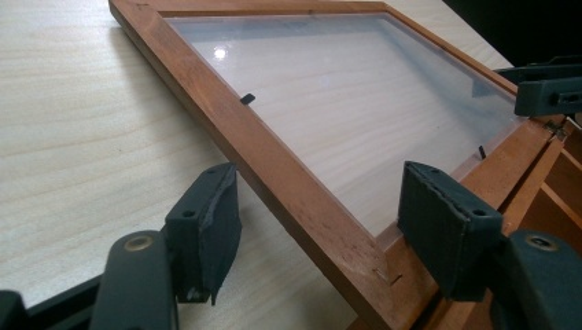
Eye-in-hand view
- Camera-to-wooden frame rail at 288,186 range? [cm]
- 9.3 cm
- Tell which is farther away: the spot at 72,250 or the spot at 474,180.
- The spot at 474,180
- What is the true 3D distance from the spot at 354,48 to the wooden frame rail at 288,186? [cm]
- 19.2 cm
- Give an estimate of the distance between the spot at 238,161 and the spot at 474,180. [cm]
- 10.5 cm
- Quick check: how far is the spot at 438,191 from the spot at 408,310? [cm]
- 3.2 cm
- need distance the spot at 301,259 to the spot at 72,250
[cm]
- 8.5 cm
- Which of these two is further from the camera: the spot at 354,48, the spot at 301,259?
- The spot at 354,48
- From the camera, how far is the spot at 238,161? [cm]
- 9.7 cm
